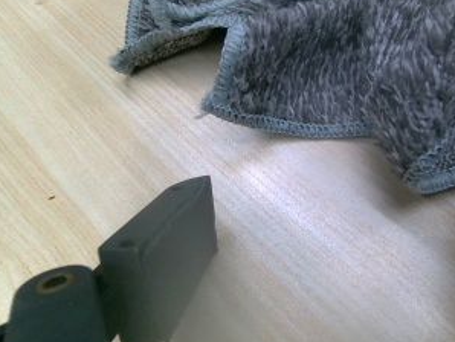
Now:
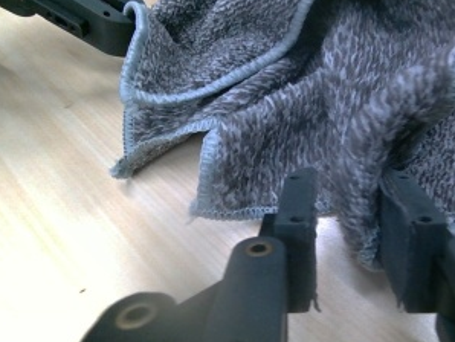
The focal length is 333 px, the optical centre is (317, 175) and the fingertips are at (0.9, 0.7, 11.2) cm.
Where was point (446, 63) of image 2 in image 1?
out of view
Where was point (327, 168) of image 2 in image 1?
[349, 93]
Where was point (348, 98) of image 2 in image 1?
[390, 18]
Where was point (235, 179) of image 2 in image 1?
[256, 79]
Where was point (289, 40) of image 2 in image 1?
out of view
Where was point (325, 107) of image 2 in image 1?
[360, 27]
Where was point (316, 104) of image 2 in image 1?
[348, 24]
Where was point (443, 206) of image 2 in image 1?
out of view
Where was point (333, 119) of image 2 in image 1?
[371, 37]
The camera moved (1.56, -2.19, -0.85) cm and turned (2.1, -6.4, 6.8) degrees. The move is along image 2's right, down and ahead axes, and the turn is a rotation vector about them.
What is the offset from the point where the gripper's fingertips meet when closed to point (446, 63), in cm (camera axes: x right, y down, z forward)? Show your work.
Match in image 1: out of view, so can't triangulate
Depth ~ 8.5 cm
Right of the camera = (x - centre x) * depth / focal length = (446 - 317) * 8.5 / 333 = 3.3 cm
Down from the camera = (y - centre y) * depth / focal length = (63 - 175) * 8.5 / 333 = -2.9 cm
From the fingertips = (right, down, depth) - fingertips = (3.3, -2.9, 8.5) - (0.9, 0.7, 11.2) = (2.4, -3.6, -2.7) cm
Between the fingers? no
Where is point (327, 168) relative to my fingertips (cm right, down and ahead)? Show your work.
Match in image 1: (349, 93)
Lens distortion: small
With the camera's turn undone = (349, 93) rotated by (-2.1, 6.4, -6.8) degrees = (377, 99)
Disparity in y = 99 - 168 = -69 px
Pixels from centre = 99 - 175 = -76 px
Depth = (focal length * move down - pixels from centre * move ahead) / disparity = (333 * (-2.19) - (-76) * (-0.85)) / (-69) = (-729.27 - 64.6) / (-69) = -793.87 / (-69) = 11.5 cm
Right of the camera = (x - centre x) * depth / focal length = (327 - 317) * 11.5 / 333 = 0.3 cm
Down from the camera = (y - centre y) * depth / focal length = (168 - 175) * 11.5 / 333 = -0.2 cm
From the fingertips = (right, down, depth) - fingertips = (0.3, -0.2, 11.5) - (0.9, 0.7, 11.2) = (-0.6, -0.9, 0.3) cm
Between the fingers? maybe
